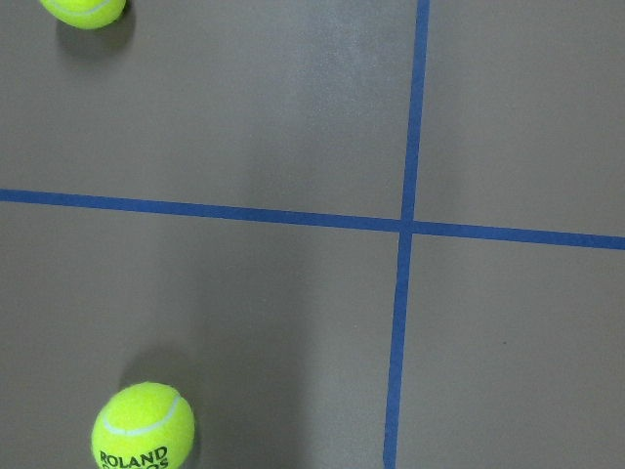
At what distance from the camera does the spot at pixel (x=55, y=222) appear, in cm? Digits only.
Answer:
37.4
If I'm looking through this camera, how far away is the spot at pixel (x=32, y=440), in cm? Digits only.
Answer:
36.4
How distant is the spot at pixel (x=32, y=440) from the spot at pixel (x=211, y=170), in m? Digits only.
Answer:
0.263
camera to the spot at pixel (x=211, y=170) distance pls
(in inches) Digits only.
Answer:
14.6
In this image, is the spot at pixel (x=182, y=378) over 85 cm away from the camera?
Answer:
no
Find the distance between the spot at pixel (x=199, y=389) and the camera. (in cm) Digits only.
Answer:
36.0
